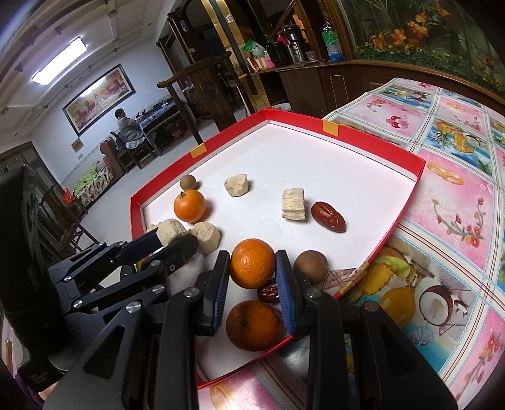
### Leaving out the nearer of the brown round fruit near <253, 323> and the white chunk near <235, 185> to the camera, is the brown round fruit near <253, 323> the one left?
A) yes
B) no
B

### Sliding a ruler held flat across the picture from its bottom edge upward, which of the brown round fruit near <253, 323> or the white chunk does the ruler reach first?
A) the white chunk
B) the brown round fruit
B

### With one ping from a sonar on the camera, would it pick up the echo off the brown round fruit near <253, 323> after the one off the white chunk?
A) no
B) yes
A

